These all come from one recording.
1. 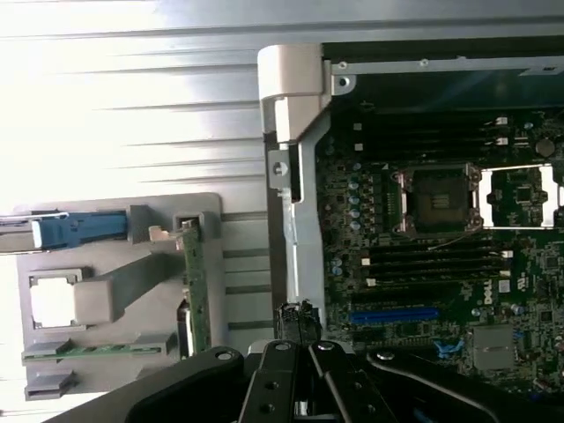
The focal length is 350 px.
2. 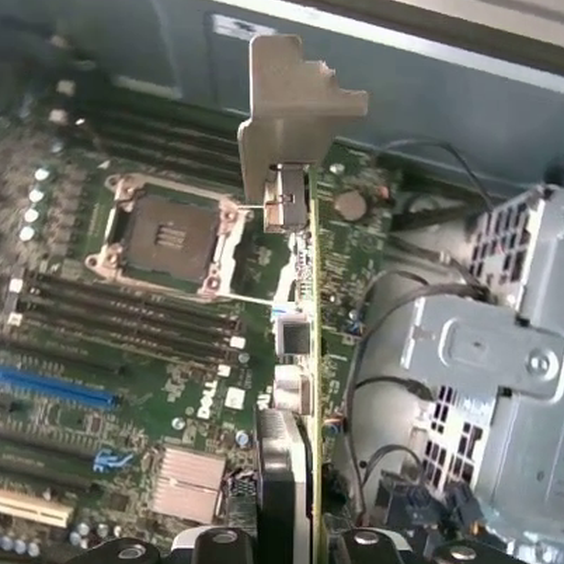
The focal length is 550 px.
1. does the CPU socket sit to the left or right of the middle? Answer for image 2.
left
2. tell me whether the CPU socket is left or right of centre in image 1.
right
